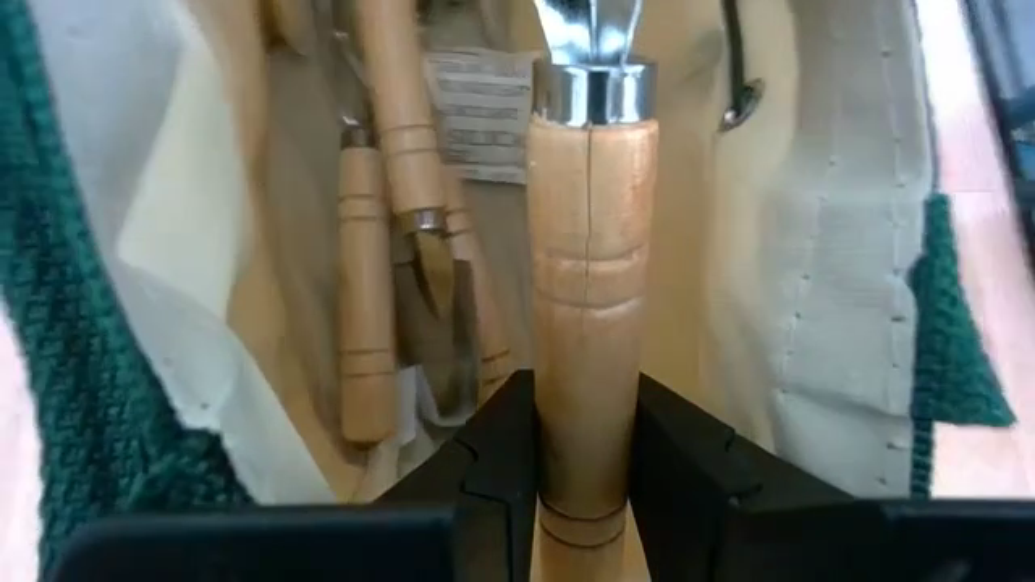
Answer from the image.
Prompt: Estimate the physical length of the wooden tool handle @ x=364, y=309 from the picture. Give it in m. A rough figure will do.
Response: 0.09

